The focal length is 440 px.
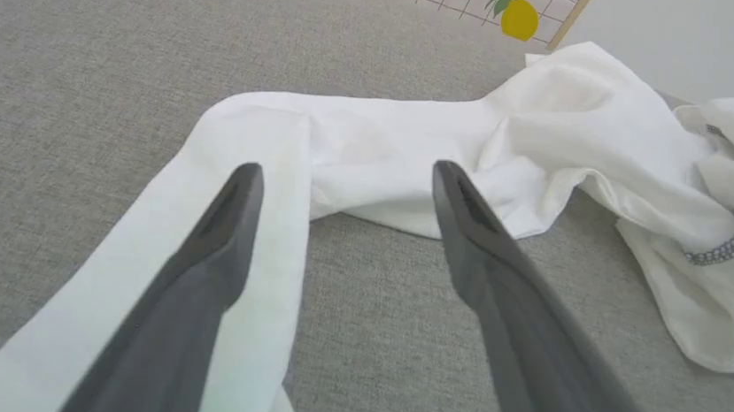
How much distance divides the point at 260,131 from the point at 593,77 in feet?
0.584

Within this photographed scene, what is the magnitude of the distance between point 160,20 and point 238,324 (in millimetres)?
185

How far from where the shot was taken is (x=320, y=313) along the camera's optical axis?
15.7cm

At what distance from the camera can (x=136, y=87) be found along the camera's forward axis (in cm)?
18.9

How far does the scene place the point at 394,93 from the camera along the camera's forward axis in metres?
0.247

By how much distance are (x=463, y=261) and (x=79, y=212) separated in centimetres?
13.6

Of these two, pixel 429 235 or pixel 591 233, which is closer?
pixel 429 235

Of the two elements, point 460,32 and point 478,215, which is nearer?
point 478,215

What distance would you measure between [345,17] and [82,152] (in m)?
0.205

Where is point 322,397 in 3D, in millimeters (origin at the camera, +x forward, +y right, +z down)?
(143, -14, 60)

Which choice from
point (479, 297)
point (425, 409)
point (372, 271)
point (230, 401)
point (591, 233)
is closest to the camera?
point (479, 297)

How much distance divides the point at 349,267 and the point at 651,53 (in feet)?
3.969

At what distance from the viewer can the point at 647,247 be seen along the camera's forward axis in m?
0.223

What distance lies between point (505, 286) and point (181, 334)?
5.3 centimetres

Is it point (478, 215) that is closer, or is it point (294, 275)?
point (478, 215)

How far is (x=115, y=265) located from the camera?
14.0 centimetres

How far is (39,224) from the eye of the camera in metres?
0.141

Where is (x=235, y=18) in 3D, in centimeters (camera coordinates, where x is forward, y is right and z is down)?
(24.8, -8.1, -11.5)

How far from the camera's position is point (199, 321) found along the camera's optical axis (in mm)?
73

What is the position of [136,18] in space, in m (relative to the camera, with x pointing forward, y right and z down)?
(0.220, -0.129, -0.105)

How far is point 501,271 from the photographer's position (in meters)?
0.078

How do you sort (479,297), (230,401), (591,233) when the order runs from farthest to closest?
1. (591,233)
2. (230,401)
3. (479,297)

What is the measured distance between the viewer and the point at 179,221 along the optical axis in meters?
0.148
